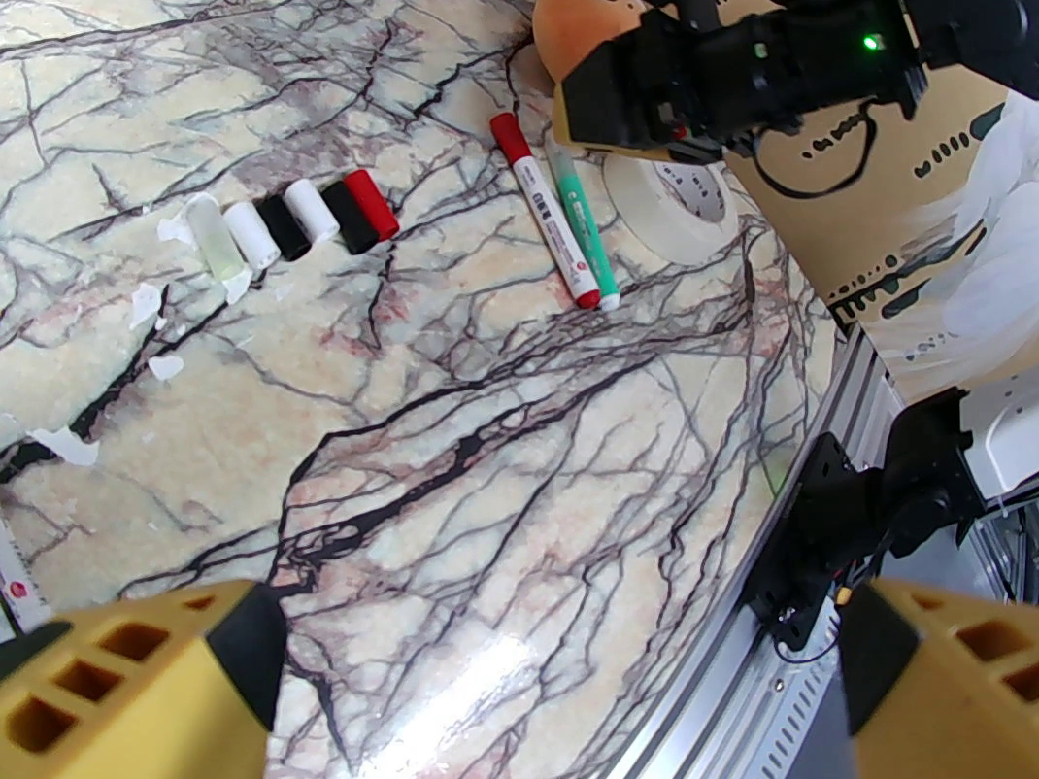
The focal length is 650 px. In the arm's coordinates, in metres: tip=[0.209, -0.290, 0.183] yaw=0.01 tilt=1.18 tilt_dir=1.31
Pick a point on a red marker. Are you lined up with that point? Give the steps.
Red marker: at (541, 200)
Where the gripper would land if lowered vertically: (283, 646)
Error right in the image: about 0.108 m
Error up in the image: about 0.276 m
Image right, in the arm's axes = (cos(yaw), sin(yaw)) = (cos(0.01), sin(0.01)) = (1.000, 0.010)
Image up, in the arm's axes = (-sin(yaw), cos(yaw)) = (-0.010, 1.000)
Move = error right * image right + error up * image up = 0.108 * (1.000, 0.010) + 0.276 * (-0.010, 1.000) = (0.105, 0.277) m
Goal = tip + move = (0.209, -0.290) + (0.105, 0.277) = (0.314, -0.013) m
Distance to move = sqrt(0.105^2 + 0.277^2) = 0.296 m
Lined up (within 0.02 m)? 0.296 >= 0.02, so no
